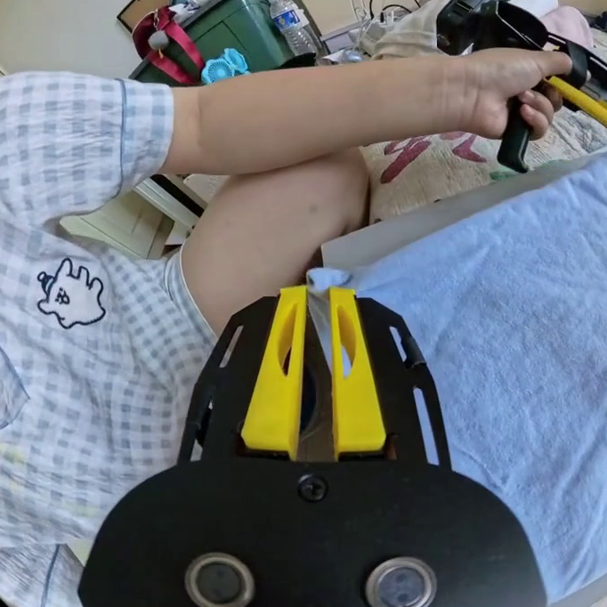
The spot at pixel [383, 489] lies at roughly 1.7 in from the camera.
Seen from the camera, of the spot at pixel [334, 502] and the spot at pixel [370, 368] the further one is the spot at pixel [370, 368].
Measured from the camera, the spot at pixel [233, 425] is 2.5 in away.
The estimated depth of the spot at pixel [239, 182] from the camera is 10.0 in.
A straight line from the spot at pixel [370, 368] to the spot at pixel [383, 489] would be 1.6 in long.
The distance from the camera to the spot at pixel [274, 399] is 2.8 in.
